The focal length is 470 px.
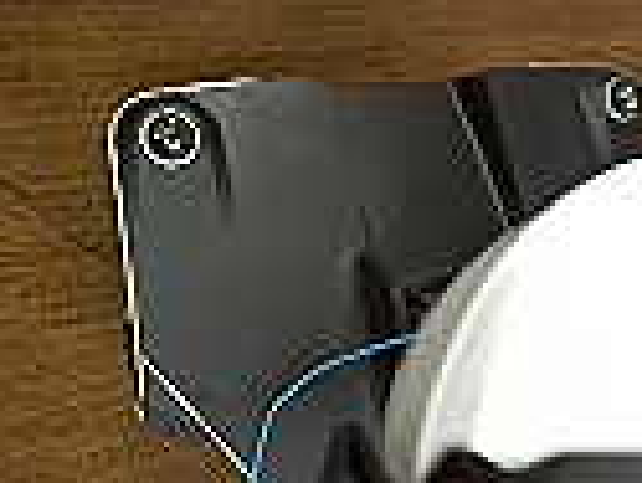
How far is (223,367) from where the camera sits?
39.9cm

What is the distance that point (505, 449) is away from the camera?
14.7cm

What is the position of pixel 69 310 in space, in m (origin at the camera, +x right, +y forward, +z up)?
(-0.298, 0.541, -0.082)

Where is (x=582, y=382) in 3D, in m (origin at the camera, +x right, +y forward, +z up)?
(0.081, 0.147, -0.044)

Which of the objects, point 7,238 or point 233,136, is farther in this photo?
point 7,238

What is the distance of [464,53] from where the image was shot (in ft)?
2.226

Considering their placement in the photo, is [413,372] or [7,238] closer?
[413,372]

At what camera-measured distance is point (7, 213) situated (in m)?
0.547

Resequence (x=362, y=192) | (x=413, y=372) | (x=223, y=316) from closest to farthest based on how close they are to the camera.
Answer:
(x=413, y=372)
(x=223, y=316)
(x=362, y=192)

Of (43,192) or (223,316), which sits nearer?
(223,316)

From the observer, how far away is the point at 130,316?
0.398 meters

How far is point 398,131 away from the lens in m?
0.555

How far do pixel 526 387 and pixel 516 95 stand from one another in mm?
499

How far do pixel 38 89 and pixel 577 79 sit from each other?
67.7 cm

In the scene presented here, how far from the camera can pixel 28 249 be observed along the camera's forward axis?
542mm

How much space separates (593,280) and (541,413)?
4.4 cm

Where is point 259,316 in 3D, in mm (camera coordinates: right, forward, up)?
(-56, 416, -67)

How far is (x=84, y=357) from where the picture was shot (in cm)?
54.2

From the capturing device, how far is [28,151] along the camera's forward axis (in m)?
0.556

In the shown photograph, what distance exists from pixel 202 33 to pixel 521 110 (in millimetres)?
440

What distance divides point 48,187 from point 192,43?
10.74 inches

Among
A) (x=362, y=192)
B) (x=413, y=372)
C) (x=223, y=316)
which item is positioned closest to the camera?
(x=413, y=372)

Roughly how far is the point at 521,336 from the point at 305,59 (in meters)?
0.603
